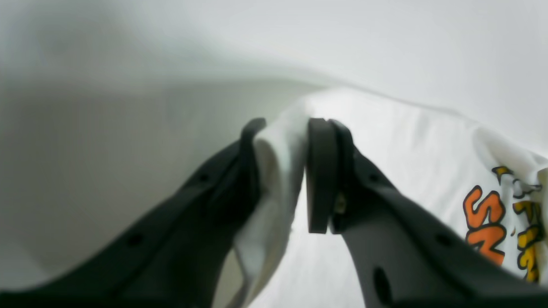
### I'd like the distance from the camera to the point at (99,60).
roughly 0.110 m

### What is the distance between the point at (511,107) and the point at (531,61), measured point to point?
roughly 0.102 m

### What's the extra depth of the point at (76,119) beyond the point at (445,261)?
roughly 0.052 m

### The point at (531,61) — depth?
roughly 0.312 m

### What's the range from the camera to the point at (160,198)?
roughly 0.116 m

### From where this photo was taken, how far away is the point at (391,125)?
roughly 0.182 m

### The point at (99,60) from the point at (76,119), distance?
roughly 0.025 m

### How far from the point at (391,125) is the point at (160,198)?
roughly 0.151 m

